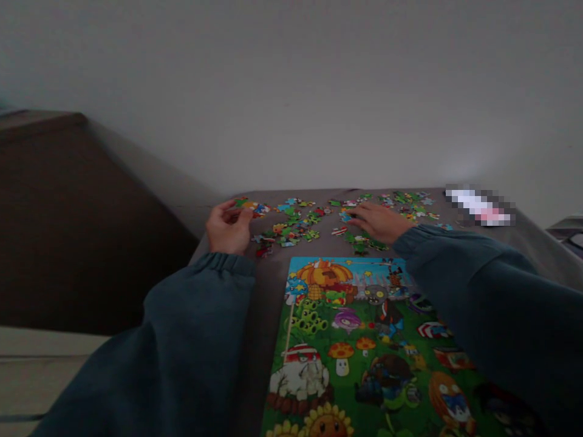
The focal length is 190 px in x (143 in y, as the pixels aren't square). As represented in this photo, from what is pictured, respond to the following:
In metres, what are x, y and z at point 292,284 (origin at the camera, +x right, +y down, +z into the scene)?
(0.003, 0.136, 0.302)

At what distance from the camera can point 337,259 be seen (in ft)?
1.092

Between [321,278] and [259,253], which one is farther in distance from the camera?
[259,253]

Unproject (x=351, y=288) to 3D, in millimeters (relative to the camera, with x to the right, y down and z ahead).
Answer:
(93, 144, 286)

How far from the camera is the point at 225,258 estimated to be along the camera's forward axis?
280mm

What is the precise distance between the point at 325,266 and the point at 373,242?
11.6cm

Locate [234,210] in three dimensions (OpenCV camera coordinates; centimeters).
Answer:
(-9.7, -1.9, 36.8)

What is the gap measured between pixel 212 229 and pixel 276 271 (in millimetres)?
132

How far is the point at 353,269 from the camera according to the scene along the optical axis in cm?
31.1

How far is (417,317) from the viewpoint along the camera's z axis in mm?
241

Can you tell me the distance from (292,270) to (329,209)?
7.84 inches

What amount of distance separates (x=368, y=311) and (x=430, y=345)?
3.38 inches

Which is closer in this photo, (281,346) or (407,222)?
(281,346)

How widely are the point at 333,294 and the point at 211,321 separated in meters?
0.156

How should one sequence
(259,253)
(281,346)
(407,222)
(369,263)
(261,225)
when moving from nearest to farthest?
(281,346) → (407,222) → (369,263) → (259,253) → (261,225)

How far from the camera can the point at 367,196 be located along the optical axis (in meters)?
0.471

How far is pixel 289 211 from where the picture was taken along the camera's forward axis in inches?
17.60

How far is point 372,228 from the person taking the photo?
29.6 centimetres

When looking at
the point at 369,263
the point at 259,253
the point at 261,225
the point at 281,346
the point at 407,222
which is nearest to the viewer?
the point at 281,346

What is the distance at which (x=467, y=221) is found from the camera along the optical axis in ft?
1.239

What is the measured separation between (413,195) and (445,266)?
12.64 inches

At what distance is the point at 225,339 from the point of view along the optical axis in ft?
0.688

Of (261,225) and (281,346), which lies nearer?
(281,346)
